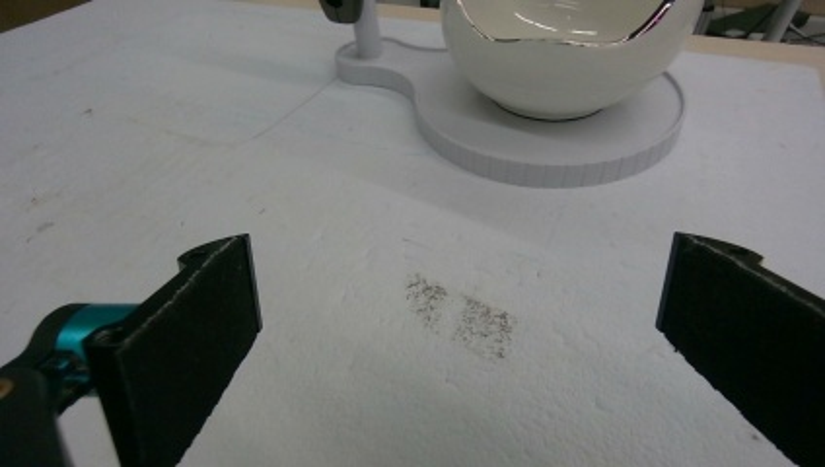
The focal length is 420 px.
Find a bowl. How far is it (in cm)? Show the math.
Location: (557, 57)
Endpoints: (454, 60), (674, 60)
Apparent size = 674 - 454 = 220 px
Physical size ≈ 11.1 cm
Distance = focal length * physical size / apparent size = 420 * 11.1 / 220 = 21.2 cm
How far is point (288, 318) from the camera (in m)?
0.183
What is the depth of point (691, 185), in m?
0.220
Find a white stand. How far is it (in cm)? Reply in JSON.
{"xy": [522, 150], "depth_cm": 23.4}
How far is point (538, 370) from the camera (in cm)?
15.7
